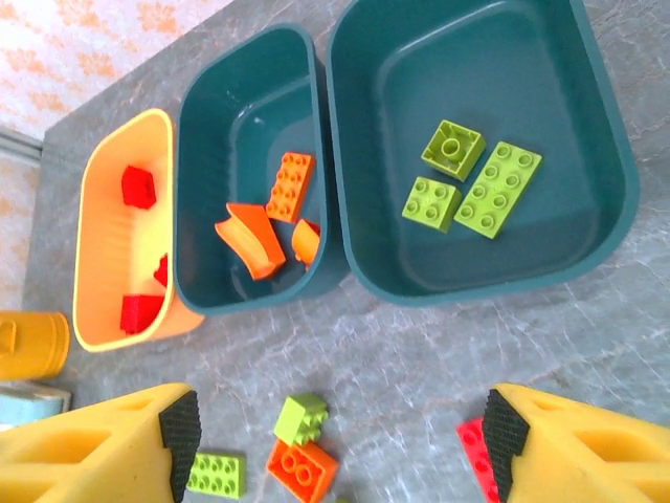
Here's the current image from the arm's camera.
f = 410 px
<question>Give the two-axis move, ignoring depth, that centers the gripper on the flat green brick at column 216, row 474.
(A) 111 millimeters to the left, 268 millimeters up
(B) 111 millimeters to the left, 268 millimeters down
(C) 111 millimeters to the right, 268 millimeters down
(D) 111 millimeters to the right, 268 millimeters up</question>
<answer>B</answer>
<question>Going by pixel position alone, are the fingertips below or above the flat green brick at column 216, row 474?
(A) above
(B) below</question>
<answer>A</answer>
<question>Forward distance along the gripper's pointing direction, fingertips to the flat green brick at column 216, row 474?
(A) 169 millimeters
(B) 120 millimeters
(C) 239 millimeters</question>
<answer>A</answer>
